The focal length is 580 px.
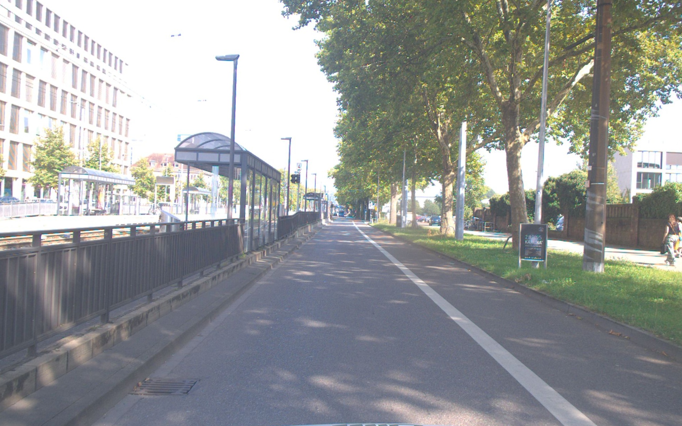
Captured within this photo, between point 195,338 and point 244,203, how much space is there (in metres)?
7.80

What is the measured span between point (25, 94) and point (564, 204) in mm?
57341

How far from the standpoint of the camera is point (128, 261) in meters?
6.49

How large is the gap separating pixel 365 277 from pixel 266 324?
5934mm

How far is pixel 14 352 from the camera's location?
14.0 ft

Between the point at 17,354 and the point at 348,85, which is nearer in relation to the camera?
the point at 17,354

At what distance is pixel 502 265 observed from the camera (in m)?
14.8

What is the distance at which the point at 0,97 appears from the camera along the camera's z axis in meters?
59.9

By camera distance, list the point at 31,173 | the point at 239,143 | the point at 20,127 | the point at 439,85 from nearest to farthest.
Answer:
1. the point at 239,143
2. the point at 439,85
3. the point at 31,173
4. the point at 20,127

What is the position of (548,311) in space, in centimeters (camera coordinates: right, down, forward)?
(330, 149, 916)

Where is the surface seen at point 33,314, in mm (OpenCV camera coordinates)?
(-2413, 757, 4572)

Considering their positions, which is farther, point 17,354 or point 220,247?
point 220,247

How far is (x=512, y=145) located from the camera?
22.5 metres

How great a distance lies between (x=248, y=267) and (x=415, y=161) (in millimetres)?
41055

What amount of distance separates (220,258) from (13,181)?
6227 cm

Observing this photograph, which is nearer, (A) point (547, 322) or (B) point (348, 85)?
(A) point (547, 322)

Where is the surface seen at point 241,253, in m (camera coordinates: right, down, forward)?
(-2.40, 0.93, 13.96)

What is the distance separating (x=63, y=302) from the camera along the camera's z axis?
5.06 m

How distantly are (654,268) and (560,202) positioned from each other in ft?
84.0

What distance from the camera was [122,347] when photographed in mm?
5852

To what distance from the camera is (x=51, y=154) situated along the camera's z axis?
58080 mm

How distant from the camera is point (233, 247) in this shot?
13.1m

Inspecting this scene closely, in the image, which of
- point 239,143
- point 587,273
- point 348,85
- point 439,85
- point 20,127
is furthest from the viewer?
point 20,127
